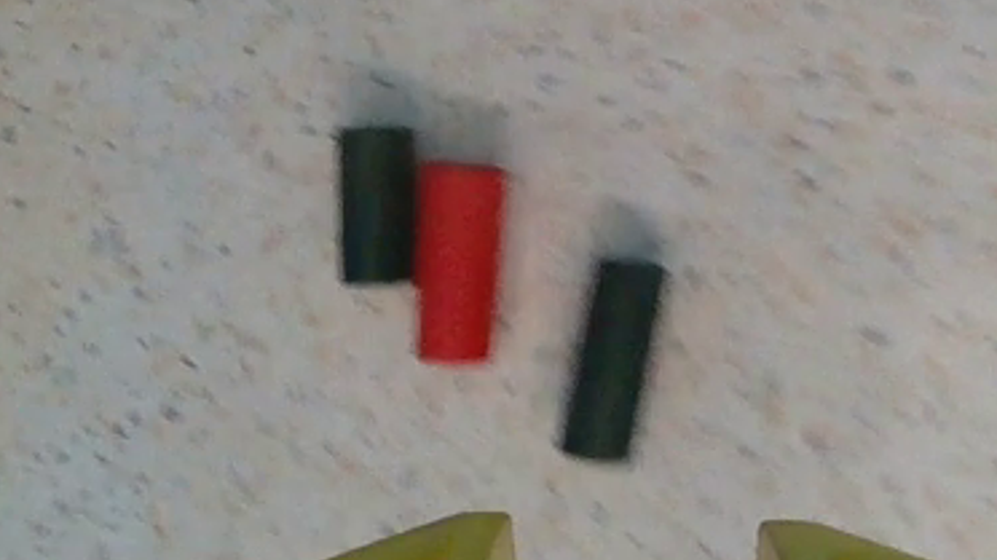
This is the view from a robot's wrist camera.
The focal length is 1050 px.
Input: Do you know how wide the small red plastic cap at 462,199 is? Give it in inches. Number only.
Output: 0.6
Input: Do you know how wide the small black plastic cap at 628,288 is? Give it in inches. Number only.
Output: 0.5
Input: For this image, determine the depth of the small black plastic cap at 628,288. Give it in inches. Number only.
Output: 7.7
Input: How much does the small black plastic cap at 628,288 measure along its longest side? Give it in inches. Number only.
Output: 1.5
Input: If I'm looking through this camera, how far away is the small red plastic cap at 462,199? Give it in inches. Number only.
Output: 7.7
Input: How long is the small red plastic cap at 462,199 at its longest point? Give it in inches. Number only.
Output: 1.5
